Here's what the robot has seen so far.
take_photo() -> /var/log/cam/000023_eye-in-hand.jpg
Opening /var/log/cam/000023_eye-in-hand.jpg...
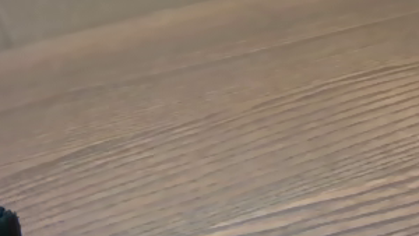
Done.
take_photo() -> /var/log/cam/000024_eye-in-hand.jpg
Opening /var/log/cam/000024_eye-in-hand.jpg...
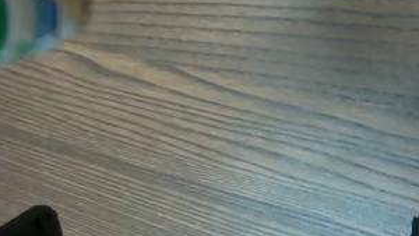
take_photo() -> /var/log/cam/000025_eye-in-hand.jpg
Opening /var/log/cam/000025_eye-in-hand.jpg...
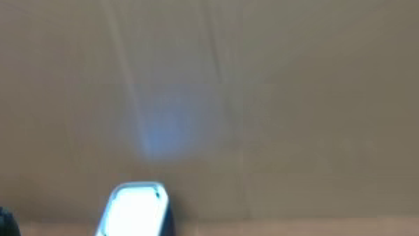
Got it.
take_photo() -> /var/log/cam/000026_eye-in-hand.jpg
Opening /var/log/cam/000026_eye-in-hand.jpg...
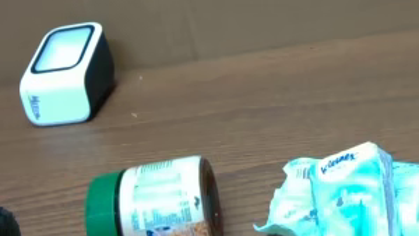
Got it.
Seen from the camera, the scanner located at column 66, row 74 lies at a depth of 21.8 in.
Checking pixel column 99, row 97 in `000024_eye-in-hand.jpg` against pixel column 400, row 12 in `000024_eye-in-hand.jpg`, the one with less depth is pixel column 400, row 12 in `000024_eye-in-hand.jpg`.
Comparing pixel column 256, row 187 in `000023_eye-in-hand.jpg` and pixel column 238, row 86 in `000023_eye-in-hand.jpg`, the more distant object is pixel column 238, row 86 in `000023_eye-in-hand.jpg`.
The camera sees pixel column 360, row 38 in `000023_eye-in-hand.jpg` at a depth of 18.0 in.
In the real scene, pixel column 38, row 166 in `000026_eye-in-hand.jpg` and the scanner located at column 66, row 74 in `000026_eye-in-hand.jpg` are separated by 4.5 in, point to point.
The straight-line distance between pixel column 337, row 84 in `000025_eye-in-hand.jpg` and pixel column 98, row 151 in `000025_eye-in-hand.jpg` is 15.4 in.
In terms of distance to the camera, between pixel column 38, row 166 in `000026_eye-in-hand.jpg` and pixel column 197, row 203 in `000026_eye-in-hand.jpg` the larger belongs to pixel column 38, row 166 in `000026_eye-in-hand.jpg`.
